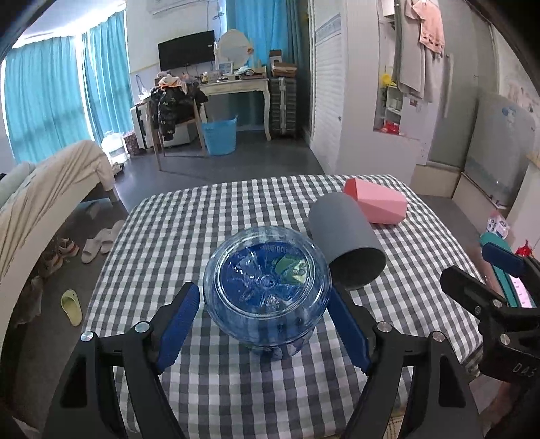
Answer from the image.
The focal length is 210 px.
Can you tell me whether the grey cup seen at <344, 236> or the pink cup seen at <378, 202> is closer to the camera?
the grey cup
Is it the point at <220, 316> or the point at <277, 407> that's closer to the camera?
the point at <220, 316>
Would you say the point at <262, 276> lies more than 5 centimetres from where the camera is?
yes
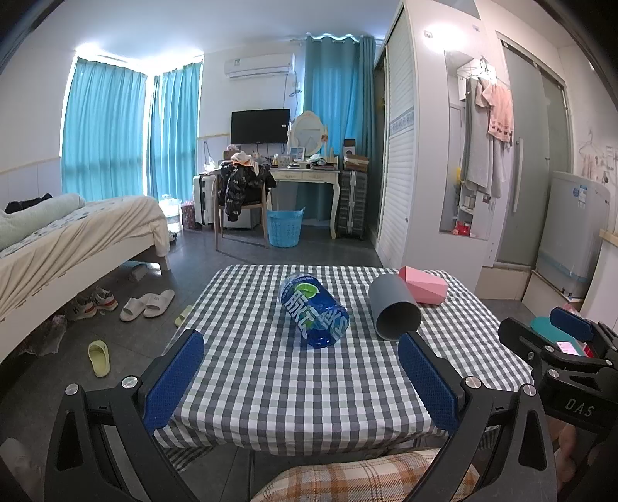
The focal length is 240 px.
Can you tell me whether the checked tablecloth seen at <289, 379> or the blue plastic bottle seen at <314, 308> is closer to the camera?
the checked tablecloth
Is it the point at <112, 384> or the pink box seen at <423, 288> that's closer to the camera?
the pink box seen at <423, 288>
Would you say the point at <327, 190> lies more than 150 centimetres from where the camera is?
yes
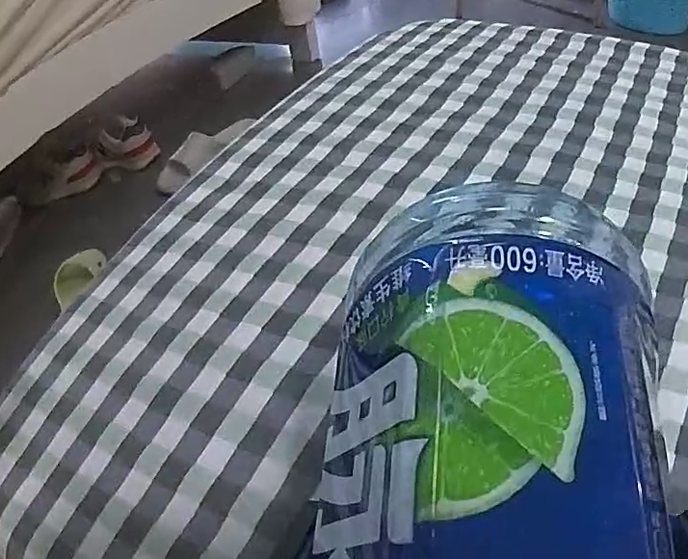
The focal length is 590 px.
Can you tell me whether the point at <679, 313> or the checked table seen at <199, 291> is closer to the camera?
the point at <679, 313>
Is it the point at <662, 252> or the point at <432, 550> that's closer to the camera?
the point at <432, 550>
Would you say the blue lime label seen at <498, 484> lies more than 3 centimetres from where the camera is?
yes
